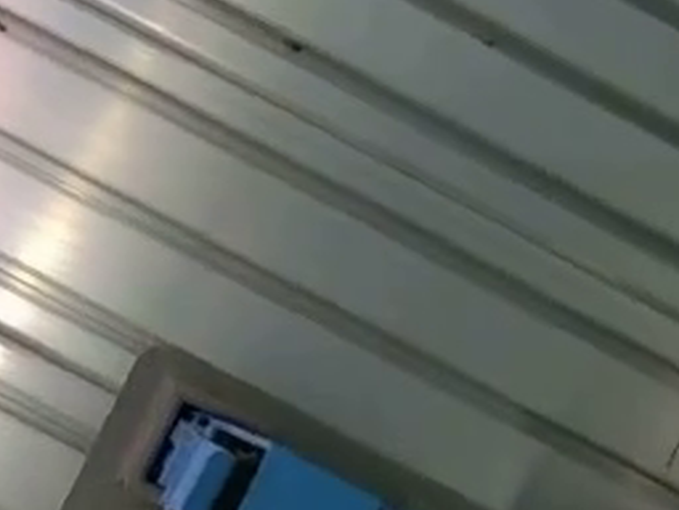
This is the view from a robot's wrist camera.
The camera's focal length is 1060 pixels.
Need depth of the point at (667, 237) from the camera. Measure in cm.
41.3 centimeters

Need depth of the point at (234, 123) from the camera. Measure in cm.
38.6 centimeters

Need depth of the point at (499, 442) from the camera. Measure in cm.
39.0 centimeters

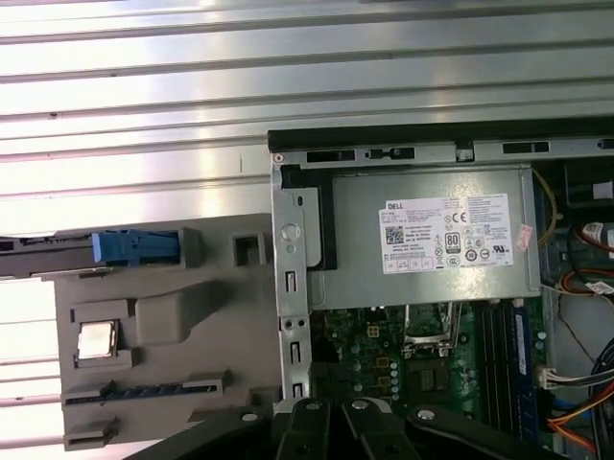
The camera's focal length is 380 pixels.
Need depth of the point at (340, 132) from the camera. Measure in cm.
21.1 centimeters

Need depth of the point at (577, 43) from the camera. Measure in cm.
39.7 centimeters

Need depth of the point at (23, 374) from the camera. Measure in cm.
36.8 centimeters

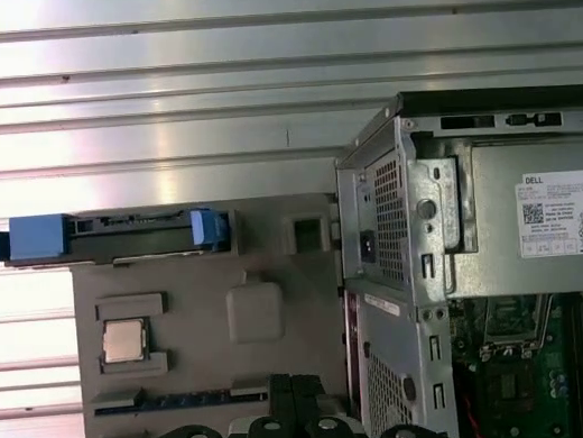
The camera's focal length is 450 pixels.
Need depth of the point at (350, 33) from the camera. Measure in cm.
39.5 centimeters

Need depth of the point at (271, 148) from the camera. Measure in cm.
38.3 centimeters

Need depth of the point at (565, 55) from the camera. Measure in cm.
41.2 centimeters

